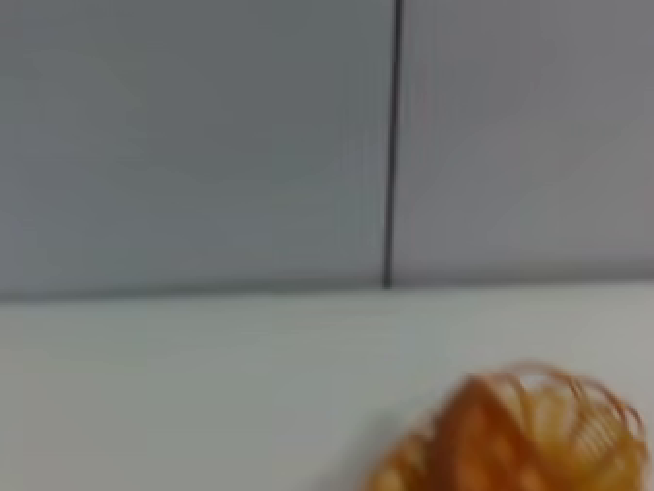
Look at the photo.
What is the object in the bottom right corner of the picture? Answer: It looks like a woven basket with a looped rim, with something orange-brown in or in front of it.
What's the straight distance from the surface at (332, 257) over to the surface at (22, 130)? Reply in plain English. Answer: roughly 20.5 centimetres
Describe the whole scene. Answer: A blurry view shows a plain pale surface meeting grey panels that are split by a dark vertical line. An orange-brown object with thin, looping strands around its edge is partly visible and cut off by the frame.
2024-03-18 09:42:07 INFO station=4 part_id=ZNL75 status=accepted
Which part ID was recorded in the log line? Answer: ZNL75
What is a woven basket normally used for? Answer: It is normally used for holding or carrying things such as fruit, bread or small household items.
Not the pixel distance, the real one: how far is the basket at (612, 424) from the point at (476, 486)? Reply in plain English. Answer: Looks like 10.1 centimetres.
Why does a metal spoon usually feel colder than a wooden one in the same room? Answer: Metal conducts heat away from your hand faster than wood does.
